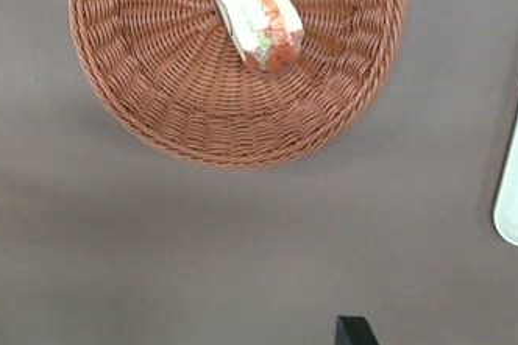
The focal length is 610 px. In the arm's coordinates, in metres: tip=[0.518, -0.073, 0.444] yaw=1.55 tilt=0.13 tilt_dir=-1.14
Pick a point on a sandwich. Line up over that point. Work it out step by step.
Sandwich: pixel (262, 22)
Where the gripper would land: (242, 87)
Offset right in the image ≈ 0.021 m
Offset up in the image ≈ 0.066 m
Image right, in the arm's axes = (cos(yaw), sin(yaw)) = (cos(1.55), sin(1.55)) = (0.021, 1.000)
Image up, in the arm's axes = (-sin(yaw), cos(yaw)) = (-1.000, 0.021)
Move = offset right × image right + offset up × image up = 0.021 × (0.021, 1.000) + 0.066 × (-1.000, 0.021) = (-0.066, 0.022) m
Target = tip + move = (0.518, -0.073) + (-0.066, 0.022) = (0.452, -0.051) m
Distance to move = √((-0.066)² + 0.022²) = 0.070 m
Lined up before moving (within 0.02 m)? 0.070 ≥ 0.02, so no
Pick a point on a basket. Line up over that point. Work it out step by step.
Basket: pixel (159, 60)
Where the gripper would land: (242, 87)
Offset right in the image ≈ -0.080 m
Offset up in the image ≈ 0.026 m
Image right, in the arm's axes = (cos(yaw), sin(yaw)) = (cos(1.55), sin(1.55)) = (0.021, 1.000)
Image up, in the arm's axes = (-sin(yaw), cos(yaw)) = (-1.000, 0.021)
Move = offset right × image right + offset up × image up = -0.080 × (0.021, 1.000) + 0.026 × (-1.000, 0.021) = (-0.028, -0.079) m
Target = tip + move = (0.518, -0.073) + (-0.028, -0.079) = (0.490, -0.152) m
Distance to move = √((-0.028)² + (-0.079)²) = 0.084 m
Lined up before moving (within 0.02 m)? 0.084 ≥ 0.02, so no
